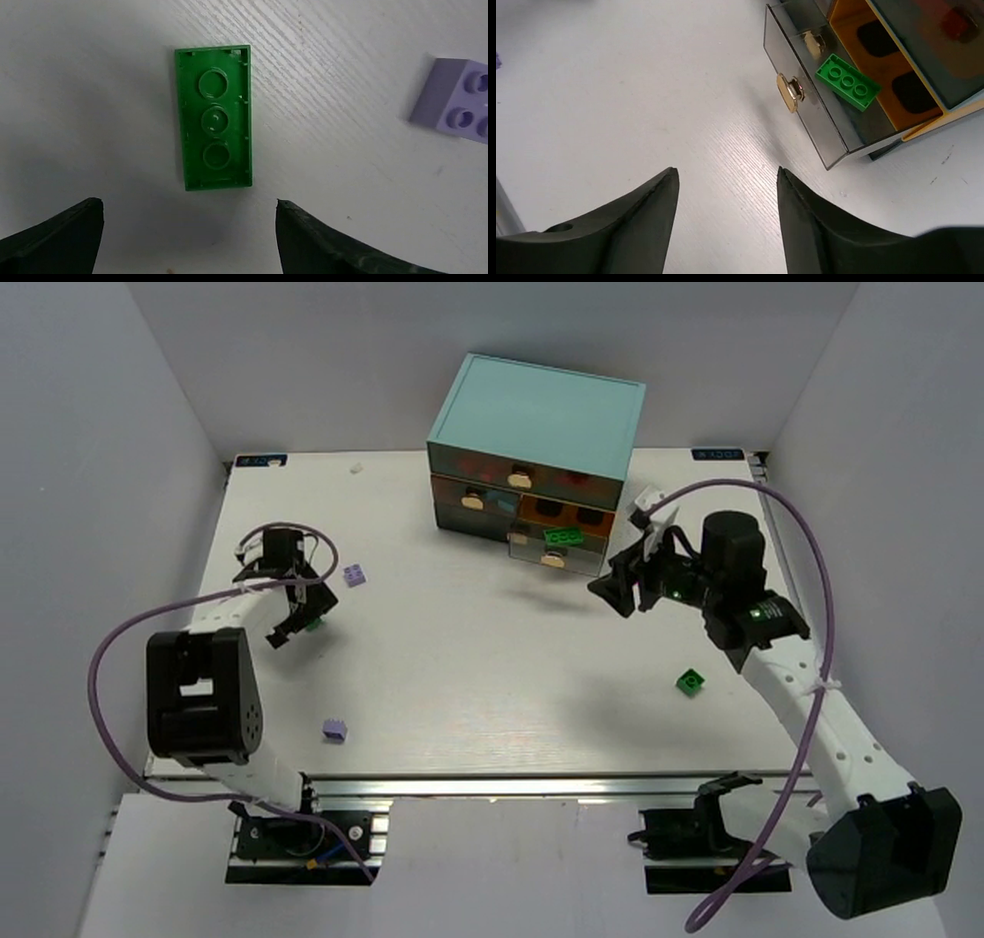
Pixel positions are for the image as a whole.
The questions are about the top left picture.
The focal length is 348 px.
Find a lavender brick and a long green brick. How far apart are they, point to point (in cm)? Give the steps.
Lavender brick: pixel (463, 99), depth ≈ 15.0 cm
Long green brick: pixel (214, 119), depth ≈ 15.8 cm
Difference across the image ≈ 10.9 cm
Depth difference = 15.8 - 15.0 = 0.8 cm
Total distance = √(difference across the image² + depth difference²) = √(10.9² + 0.8²) = 10.9 cm
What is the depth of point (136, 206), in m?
0.179
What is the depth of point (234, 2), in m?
0.151
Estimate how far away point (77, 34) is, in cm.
15.1
